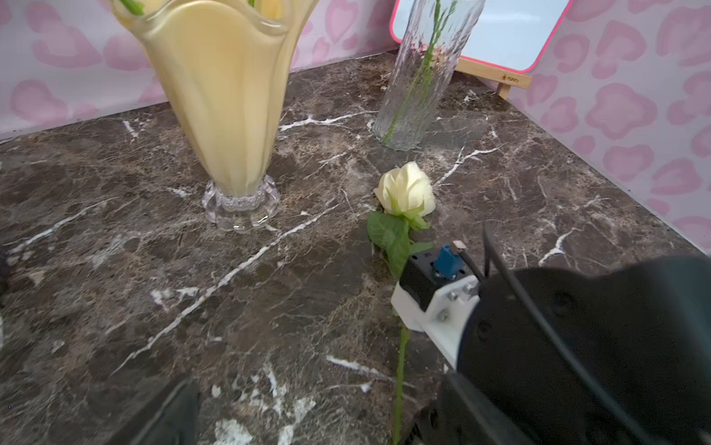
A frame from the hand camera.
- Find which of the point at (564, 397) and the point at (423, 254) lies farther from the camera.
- the point at (423, 254)
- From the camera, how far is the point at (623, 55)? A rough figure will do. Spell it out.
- fifty-five centimetres
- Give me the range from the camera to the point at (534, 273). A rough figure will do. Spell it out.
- ten centimetres
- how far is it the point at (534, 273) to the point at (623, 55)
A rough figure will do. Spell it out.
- sixty-four centimetres
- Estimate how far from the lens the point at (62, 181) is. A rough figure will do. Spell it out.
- thirty-one centimetres
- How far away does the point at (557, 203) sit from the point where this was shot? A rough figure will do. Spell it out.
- forty-eight centimetres
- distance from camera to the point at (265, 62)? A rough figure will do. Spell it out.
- eighteen centimetres
